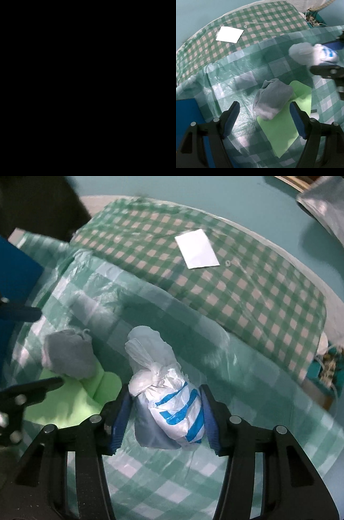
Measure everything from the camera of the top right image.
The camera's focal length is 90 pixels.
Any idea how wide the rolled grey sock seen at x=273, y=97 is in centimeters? 6.3
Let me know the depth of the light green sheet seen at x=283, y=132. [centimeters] 14.7
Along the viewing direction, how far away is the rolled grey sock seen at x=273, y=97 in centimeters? 12.0
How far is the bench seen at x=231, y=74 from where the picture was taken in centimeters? 15.8
